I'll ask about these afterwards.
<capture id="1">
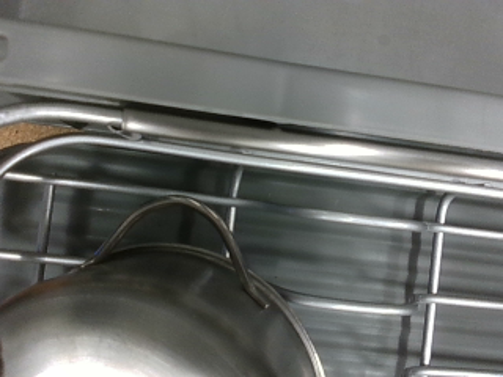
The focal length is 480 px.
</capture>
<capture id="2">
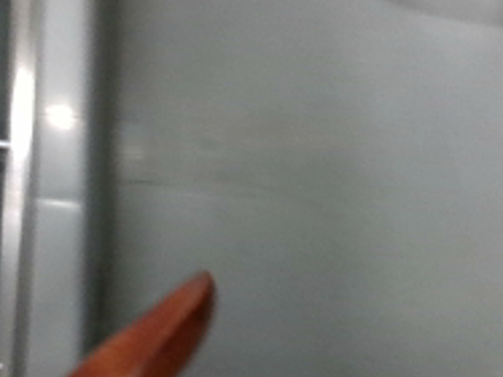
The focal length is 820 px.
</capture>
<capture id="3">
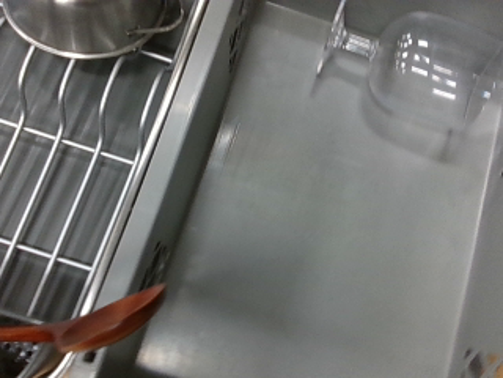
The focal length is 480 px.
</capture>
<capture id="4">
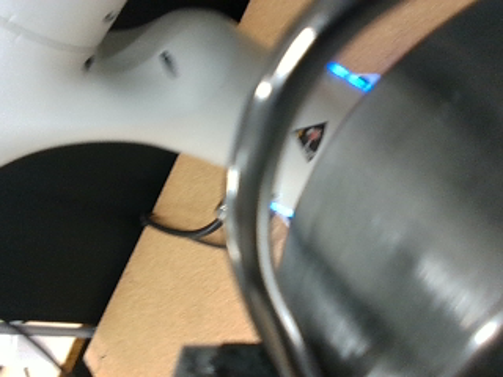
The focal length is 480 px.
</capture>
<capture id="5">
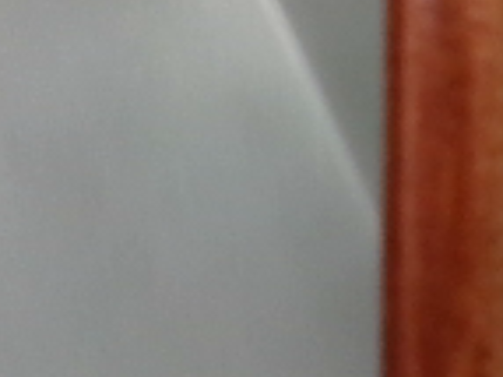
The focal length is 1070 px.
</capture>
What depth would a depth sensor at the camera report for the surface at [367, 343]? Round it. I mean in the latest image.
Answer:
10 inches
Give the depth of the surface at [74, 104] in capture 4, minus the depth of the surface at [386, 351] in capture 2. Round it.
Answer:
-3 inches
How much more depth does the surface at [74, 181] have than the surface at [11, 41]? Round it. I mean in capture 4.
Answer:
16 inches
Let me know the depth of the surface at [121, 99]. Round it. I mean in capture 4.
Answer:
13 inches
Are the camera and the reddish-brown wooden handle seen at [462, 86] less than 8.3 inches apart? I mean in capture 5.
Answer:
yep
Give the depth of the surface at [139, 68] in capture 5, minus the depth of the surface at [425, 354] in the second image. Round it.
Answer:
-5 inches
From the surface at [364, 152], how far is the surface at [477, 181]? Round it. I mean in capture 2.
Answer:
2 inches
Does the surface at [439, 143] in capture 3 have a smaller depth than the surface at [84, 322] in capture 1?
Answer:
nope
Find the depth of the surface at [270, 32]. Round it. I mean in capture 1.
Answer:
9 inches
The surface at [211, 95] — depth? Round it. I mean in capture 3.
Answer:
14 inches
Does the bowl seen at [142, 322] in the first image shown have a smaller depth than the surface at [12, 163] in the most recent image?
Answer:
yep
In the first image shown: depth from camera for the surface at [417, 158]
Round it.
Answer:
5 inches
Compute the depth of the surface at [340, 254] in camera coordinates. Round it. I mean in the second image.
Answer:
15 inches
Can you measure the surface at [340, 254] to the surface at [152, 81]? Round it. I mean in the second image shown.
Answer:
5 inches
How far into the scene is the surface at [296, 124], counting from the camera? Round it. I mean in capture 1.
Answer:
5 inches
